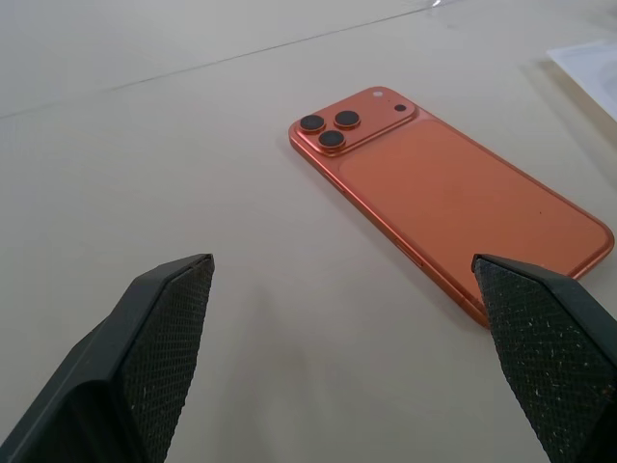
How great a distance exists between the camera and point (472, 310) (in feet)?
0.455

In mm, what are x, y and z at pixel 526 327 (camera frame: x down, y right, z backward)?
(19, 45, -77)

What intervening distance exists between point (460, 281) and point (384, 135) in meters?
0.099

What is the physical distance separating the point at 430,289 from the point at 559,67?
0.198 metres

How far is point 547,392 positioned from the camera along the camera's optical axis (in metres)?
0.070

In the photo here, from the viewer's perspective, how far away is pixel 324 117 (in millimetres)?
222

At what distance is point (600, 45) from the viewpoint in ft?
0.834

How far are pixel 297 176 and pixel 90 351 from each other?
0.154 meters

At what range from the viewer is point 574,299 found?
68 mm

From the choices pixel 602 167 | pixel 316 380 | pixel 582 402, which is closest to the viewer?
pixel 582 402

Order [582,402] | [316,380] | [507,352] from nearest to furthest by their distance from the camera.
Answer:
[582,402] → [507,352] → [316,380]

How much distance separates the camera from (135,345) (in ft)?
0.198

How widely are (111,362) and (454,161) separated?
0.595ft

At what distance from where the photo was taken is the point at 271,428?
0.113 meters

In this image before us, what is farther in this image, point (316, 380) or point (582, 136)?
point (582, 136)

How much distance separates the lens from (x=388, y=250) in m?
0.165

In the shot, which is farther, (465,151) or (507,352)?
(465,151)

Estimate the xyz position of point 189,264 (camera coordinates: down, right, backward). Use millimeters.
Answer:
(7, -28, -89)

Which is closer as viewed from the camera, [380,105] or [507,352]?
[507,352]

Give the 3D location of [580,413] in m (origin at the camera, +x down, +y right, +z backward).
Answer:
(0.029, 0.045, -0.061)

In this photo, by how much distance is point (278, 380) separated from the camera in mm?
123

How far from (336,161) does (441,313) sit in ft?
0.316

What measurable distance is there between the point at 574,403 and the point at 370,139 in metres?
0.167
